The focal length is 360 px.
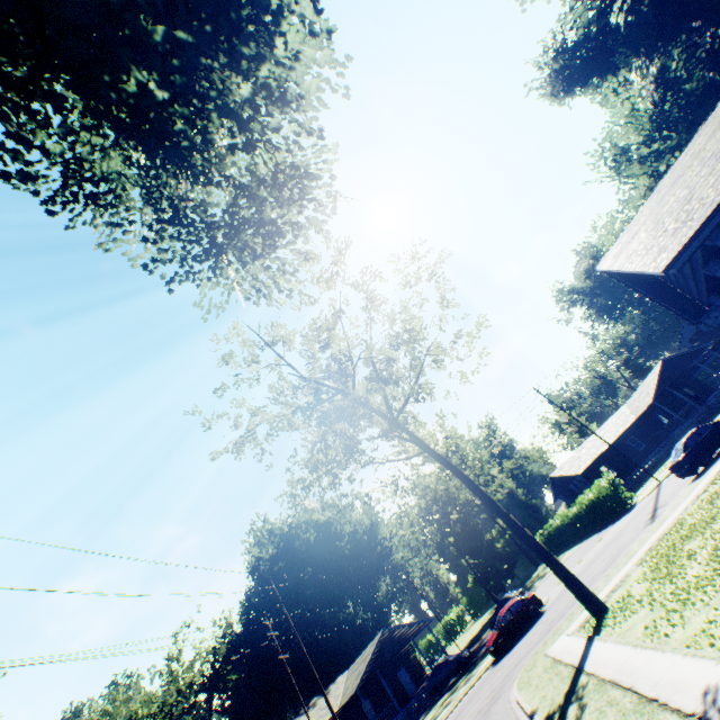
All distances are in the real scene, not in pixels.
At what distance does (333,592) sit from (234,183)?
57991 millimetres

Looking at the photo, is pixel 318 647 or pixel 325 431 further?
pixel 318 647

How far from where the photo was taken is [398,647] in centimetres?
3559

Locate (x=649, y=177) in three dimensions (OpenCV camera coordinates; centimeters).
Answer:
(1764, -1113, 2192)

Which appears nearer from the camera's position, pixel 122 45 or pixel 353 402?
pixel 122 45

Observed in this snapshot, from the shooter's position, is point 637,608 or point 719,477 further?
point 719,477

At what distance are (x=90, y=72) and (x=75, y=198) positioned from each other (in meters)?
5.27

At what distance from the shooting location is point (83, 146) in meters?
15.6

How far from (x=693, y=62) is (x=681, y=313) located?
12865mm

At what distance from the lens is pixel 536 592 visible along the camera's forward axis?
34.9m

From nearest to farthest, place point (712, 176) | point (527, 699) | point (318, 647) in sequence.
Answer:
point (712, 176)
point (527, 699)
point (318, 647)

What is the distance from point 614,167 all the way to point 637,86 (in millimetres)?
3953

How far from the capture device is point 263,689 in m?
43.7

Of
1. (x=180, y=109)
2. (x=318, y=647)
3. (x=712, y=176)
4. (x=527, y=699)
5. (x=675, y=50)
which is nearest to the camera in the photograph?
(x=712, y=176)

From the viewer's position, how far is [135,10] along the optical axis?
9.42 metres

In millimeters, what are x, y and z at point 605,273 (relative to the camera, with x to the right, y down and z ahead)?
(6780, -2374, 9930)

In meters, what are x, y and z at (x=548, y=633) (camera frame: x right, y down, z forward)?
(9.72, 14.14, 18.58)

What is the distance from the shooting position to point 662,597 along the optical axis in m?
11.1

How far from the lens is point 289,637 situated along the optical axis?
48.2 metres

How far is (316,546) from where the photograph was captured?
61531 mm

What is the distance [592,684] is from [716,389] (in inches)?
1842

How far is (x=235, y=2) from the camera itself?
9820 millimetres

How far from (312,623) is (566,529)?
35.5 meters
